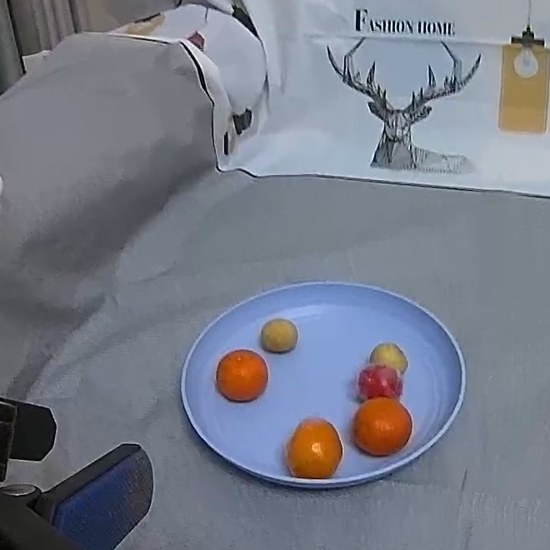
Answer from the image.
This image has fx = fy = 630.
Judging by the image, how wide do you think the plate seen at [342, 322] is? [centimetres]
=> 19.7 cm.
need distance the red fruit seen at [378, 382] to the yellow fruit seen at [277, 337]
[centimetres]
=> 9.3 cm.
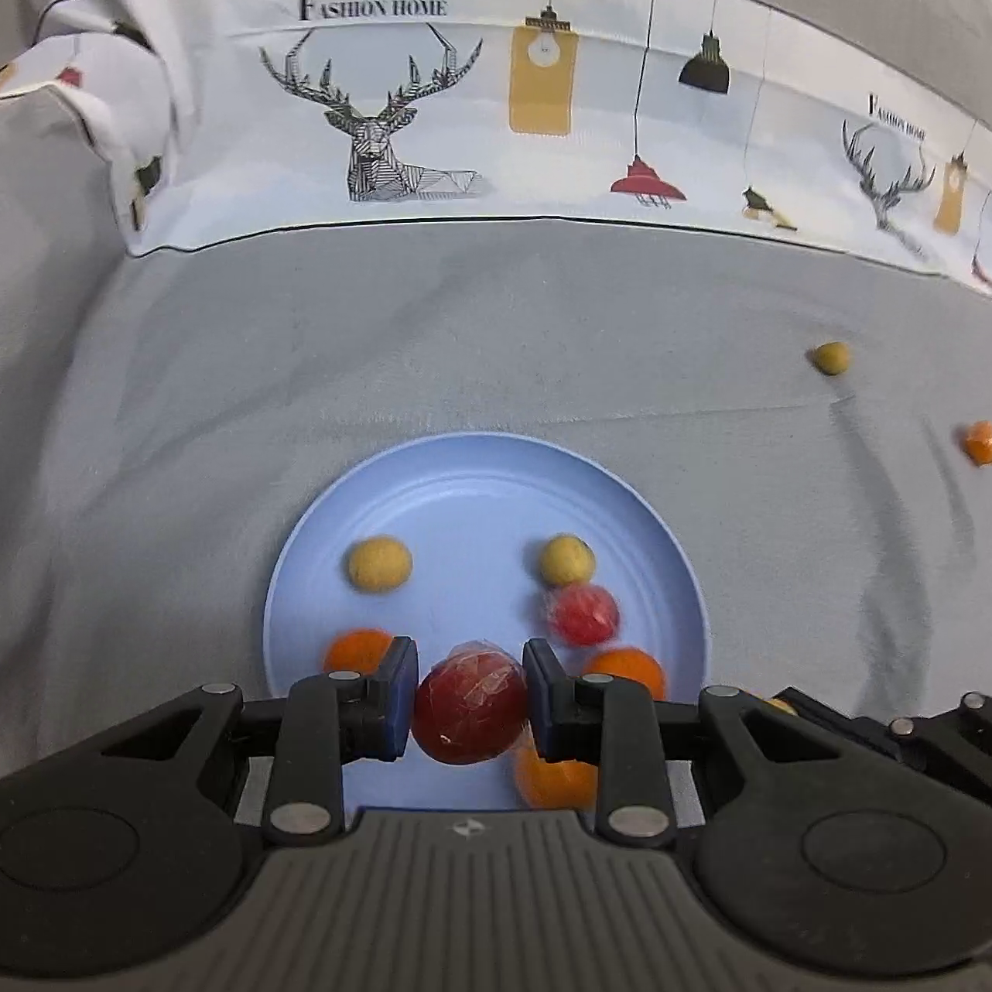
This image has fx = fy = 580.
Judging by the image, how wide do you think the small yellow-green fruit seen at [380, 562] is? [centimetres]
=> 2.9 cm.
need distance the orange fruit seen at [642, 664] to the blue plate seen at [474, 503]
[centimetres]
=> 11.1 cm.
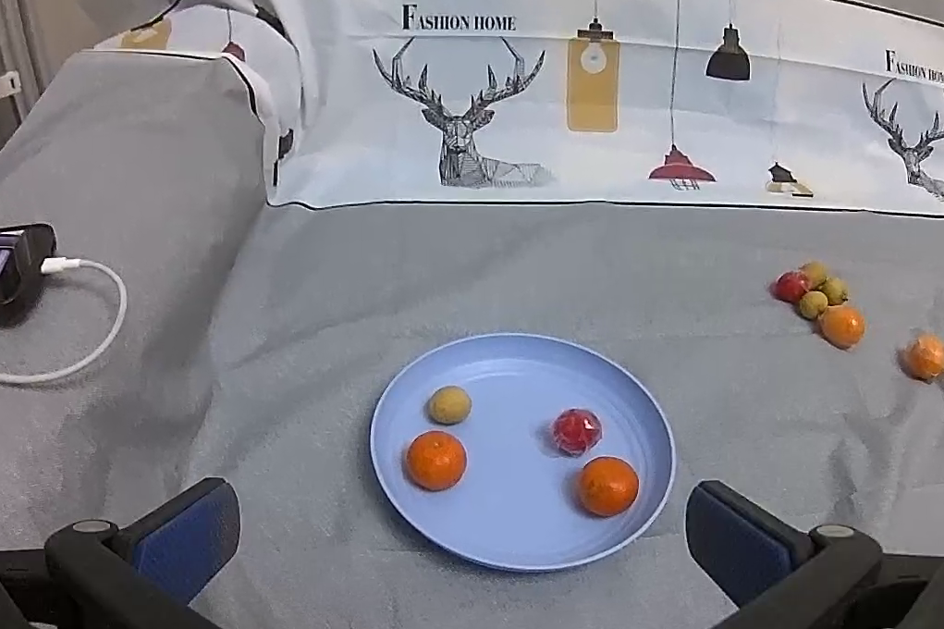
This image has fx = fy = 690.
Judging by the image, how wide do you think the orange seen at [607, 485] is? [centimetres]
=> 3.8 cm.
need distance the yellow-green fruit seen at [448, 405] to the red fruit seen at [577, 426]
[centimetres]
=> 8.7 cm.
